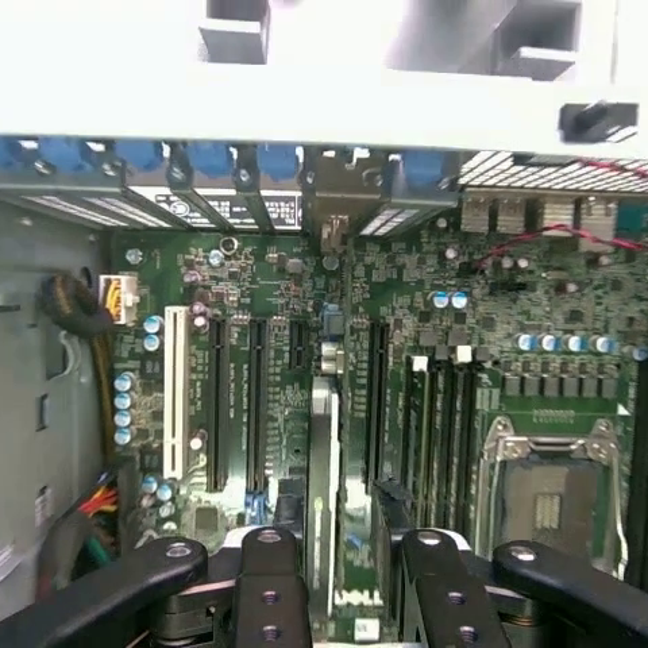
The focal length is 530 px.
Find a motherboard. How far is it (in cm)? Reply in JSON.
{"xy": [443, 365], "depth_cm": 26.4}
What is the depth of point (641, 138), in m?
0.124
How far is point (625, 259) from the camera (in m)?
0.276
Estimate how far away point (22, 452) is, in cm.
20.2
